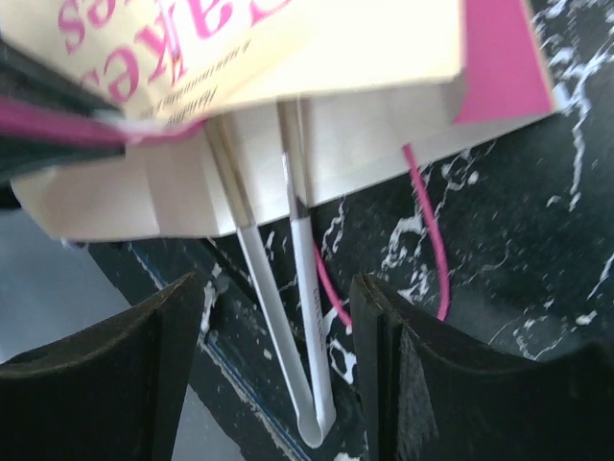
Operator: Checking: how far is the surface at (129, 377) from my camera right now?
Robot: Looks like 79 millimetres.
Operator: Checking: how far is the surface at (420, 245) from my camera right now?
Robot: Looks like 222 millimetres.
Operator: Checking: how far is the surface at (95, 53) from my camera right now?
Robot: Looks like 181 millimetres.
